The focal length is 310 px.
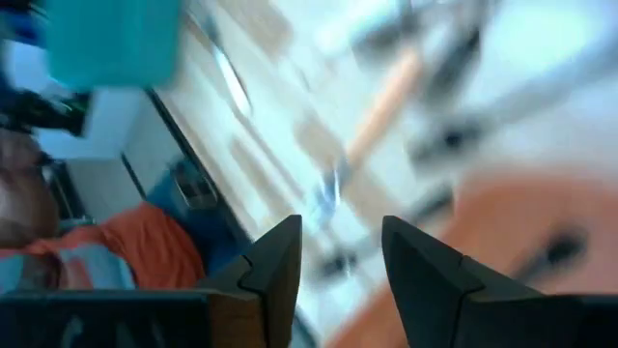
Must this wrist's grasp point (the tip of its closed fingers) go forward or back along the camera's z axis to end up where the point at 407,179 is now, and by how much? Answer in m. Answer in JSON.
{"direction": "forward", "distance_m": 0.159}

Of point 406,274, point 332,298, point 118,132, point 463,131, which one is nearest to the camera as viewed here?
point 406,274

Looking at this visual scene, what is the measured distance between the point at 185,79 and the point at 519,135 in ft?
1.390

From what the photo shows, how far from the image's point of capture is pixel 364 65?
0.940ft

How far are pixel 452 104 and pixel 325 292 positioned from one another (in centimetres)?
21.9

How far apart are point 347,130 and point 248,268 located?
247mm

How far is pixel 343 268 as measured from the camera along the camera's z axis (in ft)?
1.025

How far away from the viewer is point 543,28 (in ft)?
0.679

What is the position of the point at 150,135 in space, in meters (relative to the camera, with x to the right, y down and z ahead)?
(-0.981, -0.239, 1.875)

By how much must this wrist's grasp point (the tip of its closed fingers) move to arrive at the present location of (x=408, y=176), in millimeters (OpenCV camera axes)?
(72, -18, 159)

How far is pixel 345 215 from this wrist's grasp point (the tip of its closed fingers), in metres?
0.200

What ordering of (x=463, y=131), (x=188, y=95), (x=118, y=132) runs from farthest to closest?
(x=118, y=132), (x=188, y=95), (x=463, y=131)

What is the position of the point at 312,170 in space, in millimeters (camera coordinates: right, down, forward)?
(0, -5, 328)

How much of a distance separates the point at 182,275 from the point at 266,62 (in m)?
0.447

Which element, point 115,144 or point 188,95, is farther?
point 115,144

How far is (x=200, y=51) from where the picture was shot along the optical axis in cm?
43.2

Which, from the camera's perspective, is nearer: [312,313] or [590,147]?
[590,147]

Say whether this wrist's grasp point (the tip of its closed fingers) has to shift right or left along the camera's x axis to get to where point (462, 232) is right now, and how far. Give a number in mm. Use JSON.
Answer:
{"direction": "right", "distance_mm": 106}

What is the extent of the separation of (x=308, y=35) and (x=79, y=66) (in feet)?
1.323

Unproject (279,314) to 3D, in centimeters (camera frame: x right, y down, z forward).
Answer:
(-0.8, 3.2, 7.3)

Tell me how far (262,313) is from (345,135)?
0.842 ft

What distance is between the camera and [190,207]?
0.374 meters

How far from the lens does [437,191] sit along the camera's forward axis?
0.255m

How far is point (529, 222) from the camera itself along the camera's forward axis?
0.215 meters

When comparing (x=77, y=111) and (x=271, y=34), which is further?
(x=77, y=111)

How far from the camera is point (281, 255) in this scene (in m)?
0.074

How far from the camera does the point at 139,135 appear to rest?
195.7 centimetres
